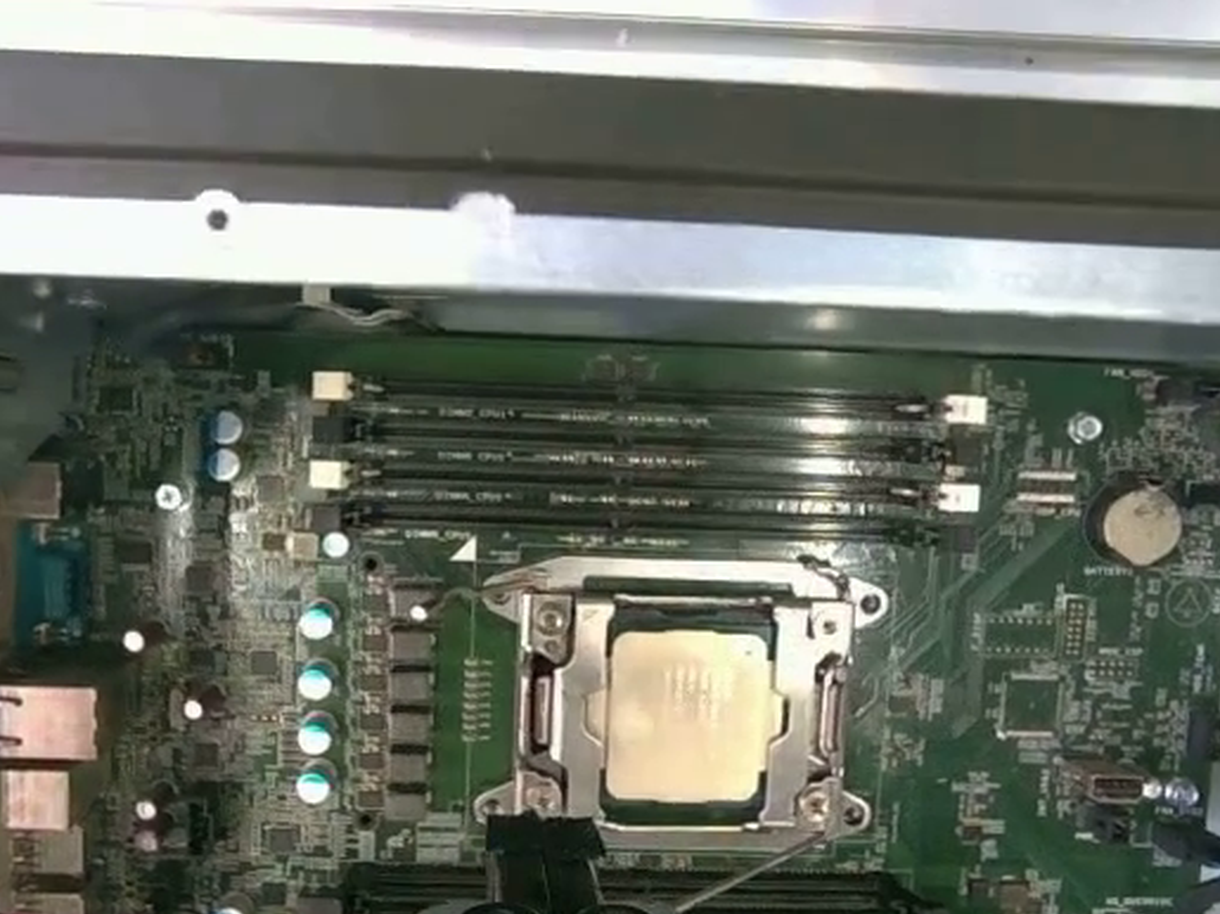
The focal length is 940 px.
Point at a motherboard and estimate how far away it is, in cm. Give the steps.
Position in the image: (877, 616)
Endpoints: (95, 689), (1216, 689)
Size in the image = 1216 - 95 = 1121 px
True size ≈ 28.7 cm
Distance from the camera = focal length * true size / size in the image = 940 * 28.7 / 1121 = 24.1 cm
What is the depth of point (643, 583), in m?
0.237
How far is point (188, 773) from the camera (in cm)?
24.1
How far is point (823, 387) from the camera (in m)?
0.235
